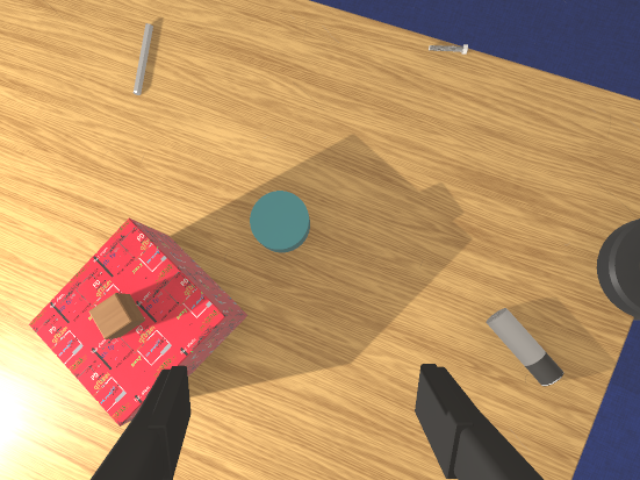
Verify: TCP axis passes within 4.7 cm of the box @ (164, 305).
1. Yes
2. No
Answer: 2.
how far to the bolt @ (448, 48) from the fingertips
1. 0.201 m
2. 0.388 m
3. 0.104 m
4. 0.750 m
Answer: 2.
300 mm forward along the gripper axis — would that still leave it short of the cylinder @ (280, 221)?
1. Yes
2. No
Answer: 2.
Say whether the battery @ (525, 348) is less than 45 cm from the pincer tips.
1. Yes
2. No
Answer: 1.
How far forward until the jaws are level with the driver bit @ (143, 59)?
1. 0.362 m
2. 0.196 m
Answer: 1.
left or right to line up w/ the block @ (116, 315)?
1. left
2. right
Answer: 1.
